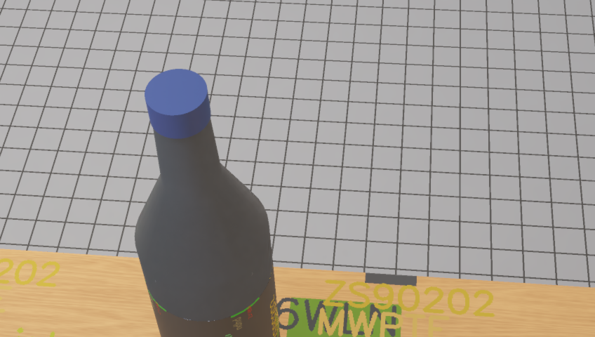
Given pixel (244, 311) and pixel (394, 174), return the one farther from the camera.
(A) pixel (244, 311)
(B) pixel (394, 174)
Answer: (B)
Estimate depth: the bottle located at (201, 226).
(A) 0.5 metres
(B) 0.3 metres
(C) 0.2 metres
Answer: (A)
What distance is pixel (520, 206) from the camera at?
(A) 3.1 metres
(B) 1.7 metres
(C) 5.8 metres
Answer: (B)
